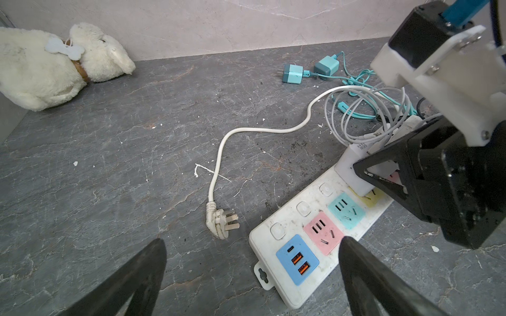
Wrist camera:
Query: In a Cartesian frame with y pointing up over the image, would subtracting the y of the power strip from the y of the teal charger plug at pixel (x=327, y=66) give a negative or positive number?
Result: Positive
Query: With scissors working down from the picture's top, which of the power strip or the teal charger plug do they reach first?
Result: The teal charger plug
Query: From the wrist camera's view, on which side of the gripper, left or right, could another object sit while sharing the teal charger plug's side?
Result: Right
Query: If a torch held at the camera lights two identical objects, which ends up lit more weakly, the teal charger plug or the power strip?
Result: The teal charger plug
